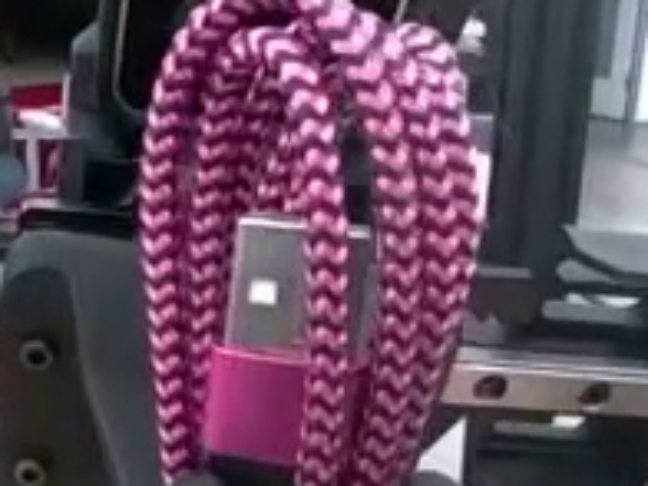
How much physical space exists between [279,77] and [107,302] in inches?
2.50

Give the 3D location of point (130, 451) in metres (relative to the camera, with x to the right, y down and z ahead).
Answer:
(-0.028, 0.030, 0.149)

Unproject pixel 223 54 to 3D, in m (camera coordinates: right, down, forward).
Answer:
(-0.010, -0.019, 0.108)

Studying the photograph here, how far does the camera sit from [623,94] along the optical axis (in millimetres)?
4959

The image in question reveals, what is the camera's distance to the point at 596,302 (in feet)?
0.664

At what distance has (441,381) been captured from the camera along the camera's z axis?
109 mm

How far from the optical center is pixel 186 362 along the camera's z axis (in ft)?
0.365

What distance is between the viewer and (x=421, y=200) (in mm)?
101

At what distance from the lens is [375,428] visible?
0.342 feet

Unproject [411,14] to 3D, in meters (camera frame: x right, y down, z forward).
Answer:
(0.013, -0.034, 0.169)

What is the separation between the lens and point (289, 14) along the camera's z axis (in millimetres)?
107

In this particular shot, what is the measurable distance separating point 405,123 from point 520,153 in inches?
16.91

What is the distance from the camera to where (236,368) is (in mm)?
105

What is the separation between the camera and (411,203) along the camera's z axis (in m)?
0.100

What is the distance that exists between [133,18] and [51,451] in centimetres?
6.8
